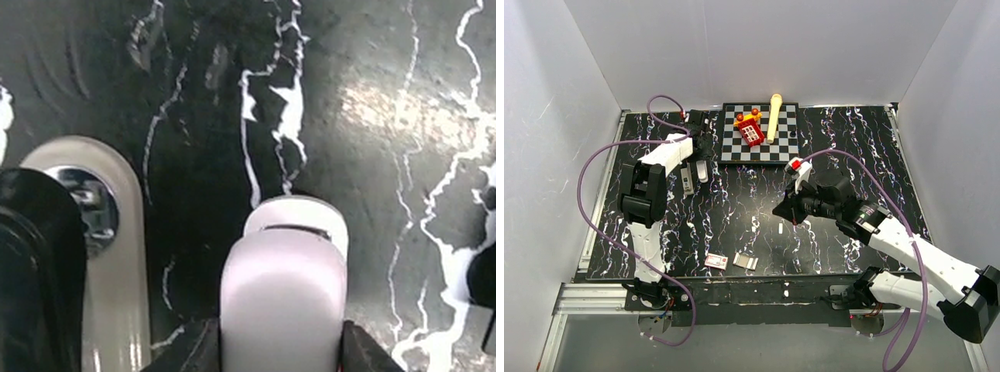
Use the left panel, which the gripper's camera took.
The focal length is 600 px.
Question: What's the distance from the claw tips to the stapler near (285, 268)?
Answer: 2.7 centimeters

